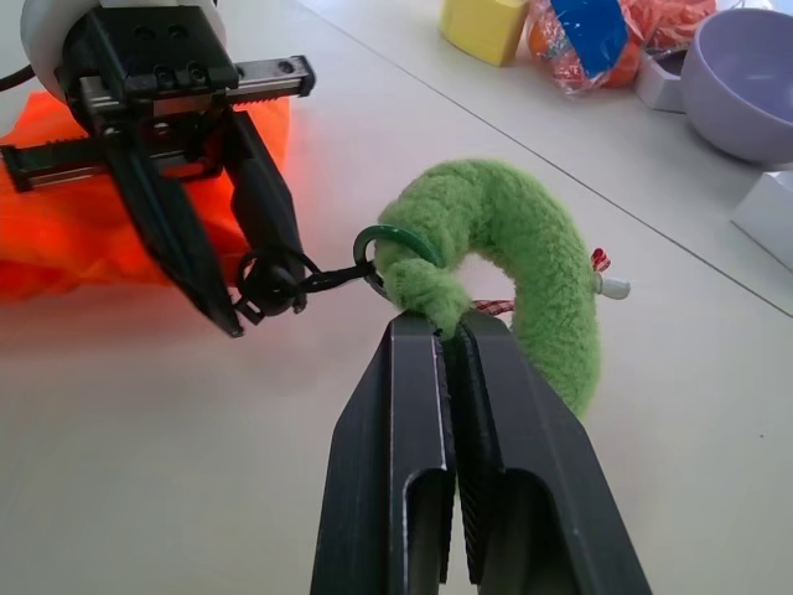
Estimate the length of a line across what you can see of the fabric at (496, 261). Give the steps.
Actual size ≈ 5.7 cm
Opposite edges: (395, 202), (596, 320)
Size in the image = √((596 − 395)² + (320 − 202)²) = 233 px
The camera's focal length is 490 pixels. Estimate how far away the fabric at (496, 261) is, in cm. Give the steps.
Distance = focal length × actual size ÷ size in the image = 490 × 5.7 ÷ 233 = 12.0 cm
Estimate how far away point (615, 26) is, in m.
0.378
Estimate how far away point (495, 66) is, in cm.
42.8
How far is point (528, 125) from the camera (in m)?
0.353
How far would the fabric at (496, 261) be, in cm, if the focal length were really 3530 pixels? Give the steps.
Distance = focal length × actual size ÷ size in the image = 3530 × 5.7 ÷ 233 = 86.4 cm
